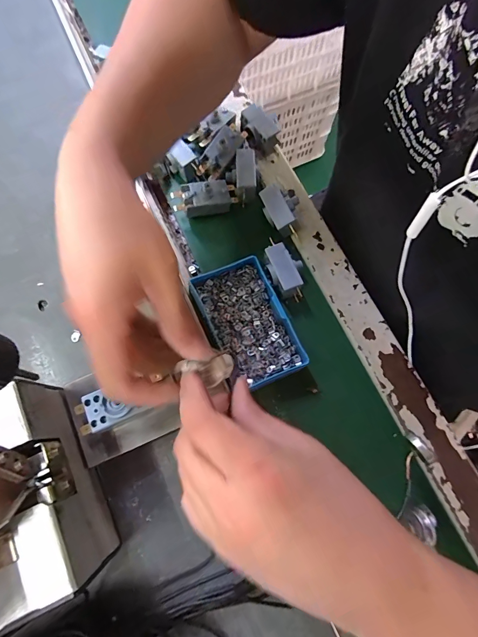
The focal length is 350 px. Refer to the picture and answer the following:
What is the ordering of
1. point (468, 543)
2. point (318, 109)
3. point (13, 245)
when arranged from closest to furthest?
point (468, 543) → point (13, 245) → point (318, 109)

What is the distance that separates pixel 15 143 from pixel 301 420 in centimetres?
39.7

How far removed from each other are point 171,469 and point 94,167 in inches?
8.51

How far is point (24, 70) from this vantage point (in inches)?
14.79

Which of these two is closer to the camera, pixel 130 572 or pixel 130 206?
pixel 130 206

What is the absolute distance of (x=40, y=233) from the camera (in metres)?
0.322

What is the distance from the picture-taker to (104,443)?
0.822ft

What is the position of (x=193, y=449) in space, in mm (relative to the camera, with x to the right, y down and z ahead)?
(-23, 66, 171)

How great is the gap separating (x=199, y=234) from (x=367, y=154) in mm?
174

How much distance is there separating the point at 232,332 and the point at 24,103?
0.329 metres

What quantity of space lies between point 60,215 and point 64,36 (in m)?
0.357

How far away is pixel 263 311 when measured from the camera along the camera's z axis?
333mm

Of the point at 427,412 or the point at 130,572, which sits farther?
the point at 427,412

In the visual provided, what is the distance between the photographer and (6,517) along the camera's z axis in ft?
0.561

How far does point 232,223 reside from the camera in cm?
36.5

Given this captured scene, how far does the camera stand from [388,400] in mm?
318

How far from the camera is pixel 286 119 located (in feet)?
3.339

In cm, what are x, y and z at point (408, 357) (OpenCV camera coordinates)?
(15.6, 3.7, 33.0)

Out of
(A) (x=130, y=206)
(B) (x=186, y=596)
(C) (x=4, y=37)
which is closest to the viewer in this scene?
(A) (x=130, y=206)

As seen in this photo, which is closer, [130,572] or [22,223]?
[130,572]

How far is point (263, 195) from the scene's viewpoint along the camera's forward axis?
35.4 centimetres

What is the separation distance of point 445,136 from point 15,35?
0.473m

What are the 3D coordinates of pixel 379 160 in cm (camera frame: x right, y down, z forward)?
(12.7, -14.4, 33.0)
